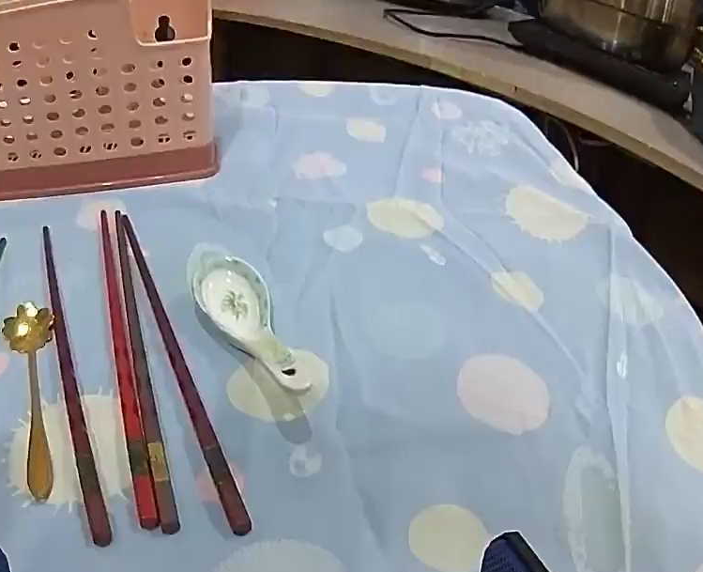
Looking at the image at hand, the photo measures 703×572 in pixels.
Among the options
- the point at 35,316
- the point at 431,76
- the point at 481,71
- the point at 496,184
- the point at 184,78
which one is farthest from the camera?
the point at 431,76

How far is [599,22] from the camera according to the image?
0.73 m

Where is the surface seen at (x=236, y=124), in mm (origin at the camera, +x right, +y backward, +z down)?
(-95, -485, -142)

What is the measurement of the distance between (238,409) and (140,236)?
0.514ft

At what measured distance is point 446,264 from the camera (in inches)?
13.50

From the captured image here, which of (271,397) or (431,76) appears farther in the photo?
(431,76)

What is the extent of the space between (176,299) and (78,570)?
0.528 ft

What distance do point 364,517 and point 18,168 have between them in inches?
13.75

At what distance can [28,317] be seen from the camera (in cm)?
26.5

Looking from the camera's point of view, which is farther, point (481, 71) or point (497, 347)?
point (481, 71)

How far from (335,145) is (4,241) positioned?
0.27m

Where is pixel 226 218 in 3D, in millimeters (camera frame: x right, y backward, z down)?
(-79, -367, -44)

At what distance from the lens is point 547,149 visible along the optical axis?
494 mm

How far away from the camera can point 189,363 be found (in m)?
0.27

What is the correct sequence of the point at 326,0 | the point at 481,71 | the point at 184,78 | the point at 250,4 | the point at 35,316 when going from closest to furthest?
the point at 35,316 → the point at 184,78 → the point at 481,71 → the point at 250,4 → the point at 326,0

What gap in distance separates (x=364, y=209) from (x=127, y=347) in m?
0.18

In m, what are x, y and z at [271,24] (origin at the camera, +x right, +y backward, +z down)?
(-0.105, -0.824, -0.402)

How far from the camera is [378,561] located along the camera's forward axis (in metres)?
0.20

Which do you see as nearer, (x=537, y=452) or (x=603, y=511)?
(x=603, y=511)

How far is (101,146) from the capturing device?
38.0 centimetres

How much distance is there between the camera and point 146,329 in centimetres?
28.2

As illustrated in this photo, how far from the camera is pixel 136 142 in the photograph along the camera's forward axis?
0.39 m

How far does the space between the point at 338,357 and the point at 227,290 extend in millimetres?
72
